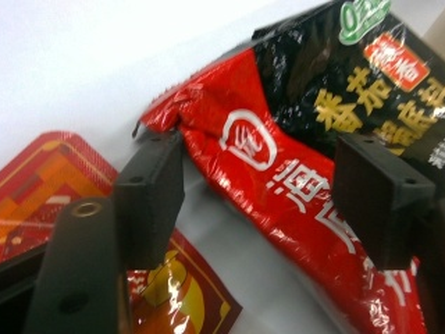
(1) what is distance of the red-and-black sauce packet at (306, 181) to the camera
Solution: Roughly 104 mm
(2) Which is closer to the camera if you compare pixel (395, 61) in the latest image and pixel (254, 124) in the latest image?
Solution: Pixel (254, 124) in the latest image
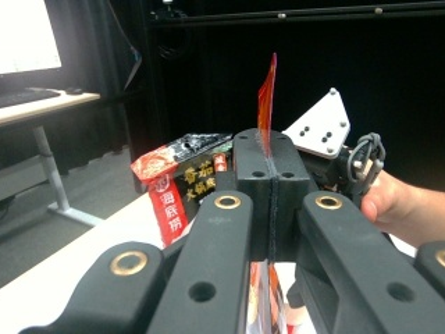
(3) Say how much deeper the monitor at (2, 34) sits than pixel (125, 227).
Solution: Roughly 873 mm
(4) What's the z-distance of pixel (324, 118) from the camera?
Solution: Roughly 258 mm
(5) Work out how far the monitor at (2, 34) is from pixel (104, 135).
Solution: Roughly 1168 mm
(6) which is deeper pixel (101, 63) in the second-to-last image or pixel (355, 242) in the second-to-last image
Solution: Pixel (101, 63) in the second-to-last image
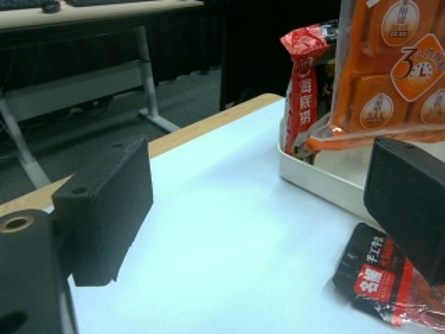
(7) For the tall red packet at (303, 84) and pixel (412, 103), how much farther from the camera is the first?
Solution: Roughly 78 mm
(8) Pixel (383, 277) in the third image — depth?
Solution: Roughly 296 mm
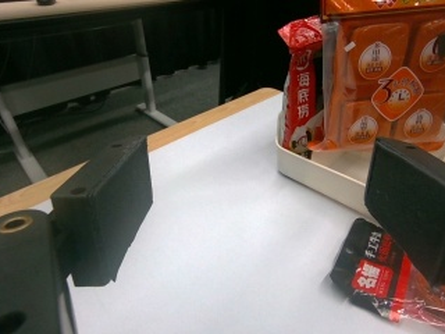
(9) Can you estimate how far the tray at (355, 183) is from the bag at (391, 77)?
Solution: Roughly 121 mm
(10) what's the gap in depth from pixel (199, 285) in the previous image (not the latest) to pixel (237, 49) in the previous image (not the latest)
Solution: Roughly 1204 mm
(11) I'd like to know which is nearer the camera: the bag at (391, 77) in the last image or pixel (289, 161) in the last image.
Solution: The bag at (391, 77) in the last image
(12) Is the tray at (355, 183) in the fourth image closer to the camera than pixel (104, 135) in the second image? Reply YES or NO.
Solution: YES
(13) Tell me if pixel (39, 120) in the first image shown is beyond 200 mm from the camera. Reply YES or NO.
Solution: NO
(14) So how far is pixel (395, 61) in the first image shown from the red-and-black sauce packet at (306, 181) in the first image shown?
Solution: Roughly 93 mm
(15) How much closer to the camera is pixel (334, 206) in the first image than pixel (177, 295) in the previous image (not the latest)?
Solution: 204 mm
